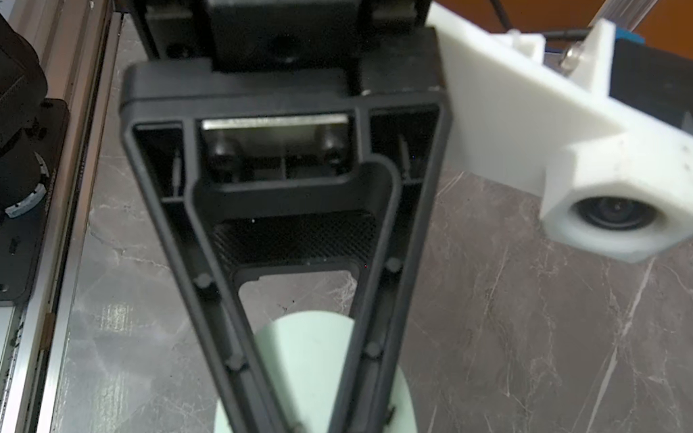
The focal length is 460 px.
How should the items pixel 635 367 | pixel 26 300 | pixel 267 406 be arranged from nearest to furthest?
1. pixel 267 406
2. pixel 26 300
3. pixel 635 367

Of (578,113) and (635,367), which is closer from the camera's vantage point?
(578,113)

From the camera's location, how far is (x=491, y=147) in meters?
0.127

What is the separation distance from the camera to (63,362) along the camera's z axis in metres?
0.314

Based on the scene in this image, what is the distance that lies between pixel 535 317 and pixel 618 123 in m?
0.360

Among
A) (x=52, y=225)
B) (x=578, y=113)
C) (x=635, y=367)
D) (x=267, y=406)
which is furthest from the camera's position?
(x=635, y=367)

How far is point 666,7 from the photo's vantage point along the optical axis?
0.674 m

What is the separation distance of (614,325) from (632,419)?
0.269 ft

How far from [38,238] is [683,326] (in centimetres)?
60.0

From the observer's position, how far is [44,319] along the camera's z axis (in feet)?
1.085

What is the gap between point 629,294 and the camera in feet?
1.572

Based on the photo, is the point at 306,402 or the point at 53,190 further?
the point at 53,190

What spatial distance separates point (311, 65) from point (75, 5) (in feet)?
1.838

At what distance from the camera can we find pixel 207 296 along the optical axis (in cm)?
8.6

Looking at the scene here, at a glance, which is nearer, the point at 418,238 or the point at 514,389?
the point at 418,238

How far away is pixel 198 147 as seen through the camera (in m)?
0.085

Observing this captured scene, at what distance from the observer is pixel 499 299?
0.437 m

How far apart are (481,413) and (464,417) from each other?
0.017 m

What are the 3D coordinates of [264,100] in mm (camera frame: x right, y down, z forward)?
(-16, -21, 88)

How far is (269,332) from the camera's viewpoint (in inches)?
3.67

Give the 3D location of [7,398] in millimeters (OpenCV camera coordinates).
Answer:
(-234, 117, 296)

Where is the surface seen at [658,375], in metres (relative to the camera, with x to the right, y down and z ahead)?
(0.284, 0.138, 0.435)

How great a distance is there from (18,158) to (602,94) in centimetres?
38.1
